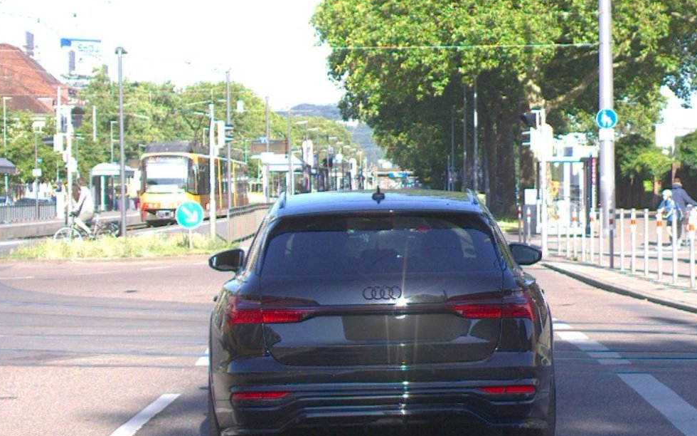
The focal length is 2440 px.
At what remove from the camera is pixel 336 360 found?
12.1 m

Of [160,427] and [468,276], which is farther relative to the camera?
[160,427]

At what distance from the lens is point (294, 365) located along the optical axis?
12108 mm

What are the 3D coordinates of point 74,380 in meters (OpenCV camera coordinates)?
(-2.03, 1.20, 18.25)

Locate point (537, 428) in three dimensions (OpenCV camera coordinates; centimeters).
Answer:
(94, 104, 1210)

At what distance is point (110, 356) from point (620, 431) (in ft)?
25.2

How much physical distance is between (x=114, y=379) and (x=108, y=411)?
2360 mm

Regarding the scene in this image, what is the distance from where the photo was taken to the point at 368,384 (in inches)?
474

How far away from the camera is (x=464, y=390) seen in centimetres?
1212

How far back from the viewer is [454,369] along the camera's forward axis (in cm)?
1210

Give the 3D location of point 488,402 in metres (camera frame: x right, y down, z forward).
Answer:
(0.70, 0.91, 12.12)

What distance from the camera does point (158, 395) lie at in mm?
17025

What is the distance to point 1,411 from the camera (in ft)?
53.1

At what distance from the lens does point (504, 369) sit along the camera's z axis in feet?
39.5

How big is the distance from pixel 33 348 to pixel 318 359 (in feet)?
35.3

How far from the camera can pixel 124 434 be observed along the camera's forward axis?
47.6 feet

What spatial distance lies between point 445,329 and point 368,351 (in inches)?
15.7

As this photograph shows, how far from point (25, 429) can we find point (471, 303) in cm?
377

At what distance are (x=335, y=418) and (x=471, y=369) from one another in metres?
0.72
